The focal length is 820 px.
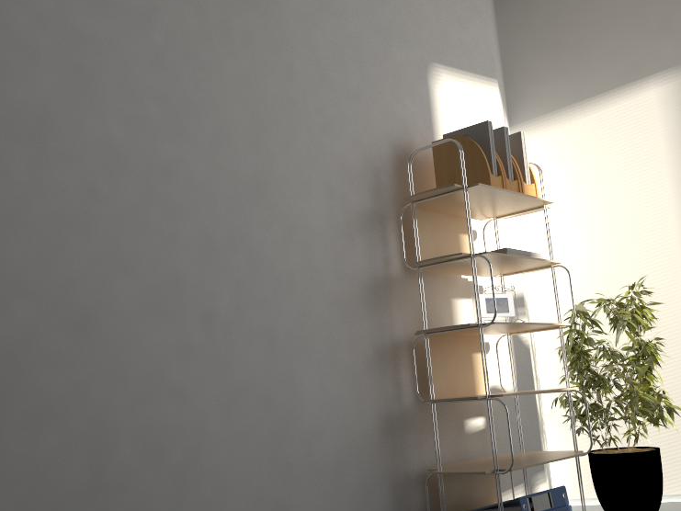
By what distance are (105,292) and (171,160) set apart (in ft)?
1.56

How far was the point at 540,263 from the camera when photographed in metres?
3.22

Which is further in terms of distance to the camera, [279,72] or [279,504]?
[279,72]

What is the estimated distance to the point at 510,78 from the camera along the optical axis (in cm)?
482

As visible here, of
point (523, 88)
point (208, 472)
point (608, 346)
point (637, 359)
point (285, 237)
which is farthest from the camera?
point (523, 88)

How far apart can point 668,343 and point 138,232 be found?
3161 mm

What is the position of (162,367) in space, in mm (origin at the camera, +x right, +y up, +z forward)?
(-501, -314, 2284)

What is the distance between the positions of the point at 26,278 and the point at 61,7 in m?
0.78

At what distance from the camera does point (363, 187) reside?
3093 mm

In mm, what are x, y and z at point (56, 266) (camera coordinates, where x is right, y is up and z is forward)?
(-735, -30, 2100)

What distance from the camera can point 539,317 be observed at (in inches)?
180

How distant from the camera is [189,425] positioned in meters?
2.32

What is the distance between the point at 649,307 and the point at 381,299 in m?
2.05

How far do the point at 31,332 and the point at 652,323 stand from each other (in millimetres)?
3431

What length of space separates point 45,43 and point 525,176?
1.92 m

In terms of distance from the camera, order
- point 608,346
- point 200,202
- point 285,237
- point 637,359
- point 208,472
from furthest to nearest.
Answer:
point 608,346 > point 637,359 > point 285,237 > point 200,202 > point 208,472

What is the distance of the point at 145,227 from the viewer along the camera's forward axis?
2.33 metres

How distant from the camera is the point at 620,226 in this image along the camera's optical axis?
4.53 metres

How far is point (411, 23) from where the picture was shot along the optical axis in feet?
11.6

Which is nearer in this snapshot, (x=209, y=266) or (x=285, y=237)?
(x=209, y=266)

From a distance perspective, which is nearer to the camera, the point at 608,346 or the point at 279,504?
the point at 279,504

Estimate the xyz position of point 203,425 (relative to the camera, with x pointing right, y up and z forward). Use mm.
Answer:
(-397, -491, 2353)

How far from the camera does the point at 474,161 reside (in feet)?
10.2
